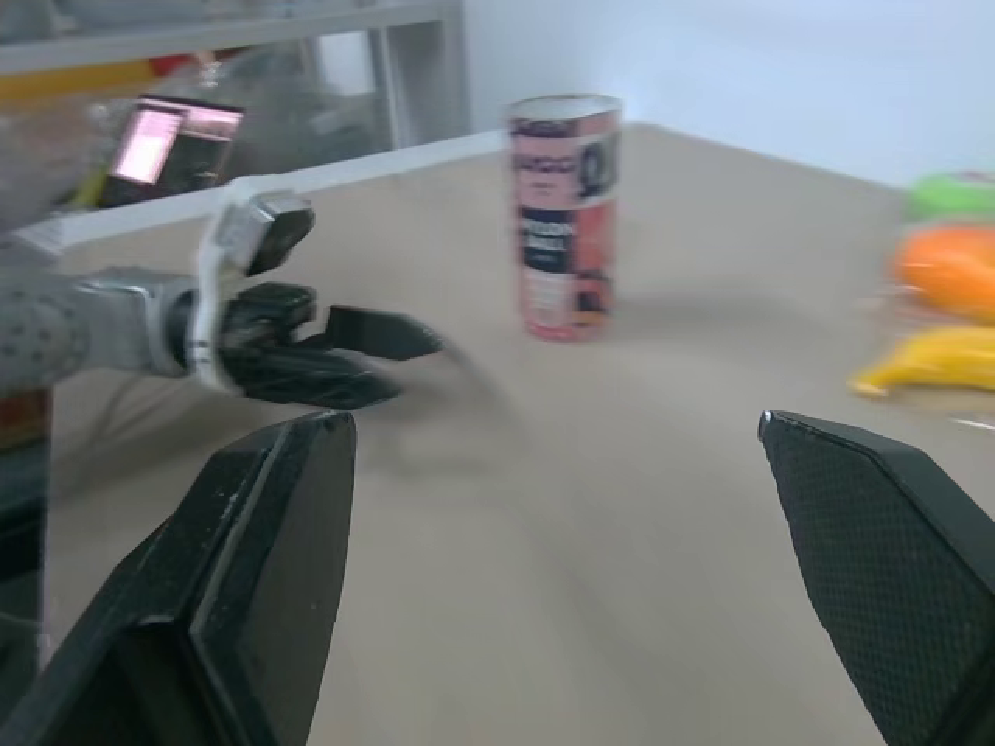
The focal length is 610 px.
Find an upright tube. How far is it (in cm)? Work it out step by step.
Position in the image: (563, 218)
Endpoints: (516, 218), (613, 218)
Apparent span = 613 - 516 = 97 px
Actual span ≈ 5.9 cm
Depth = focal length × actual span / apparent span = 610 × 5.9 / 97 = 37.1 cm
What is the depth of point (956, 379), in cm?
33.6
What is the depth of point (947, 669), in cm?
6.1
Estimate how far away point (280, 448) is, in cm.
7.5
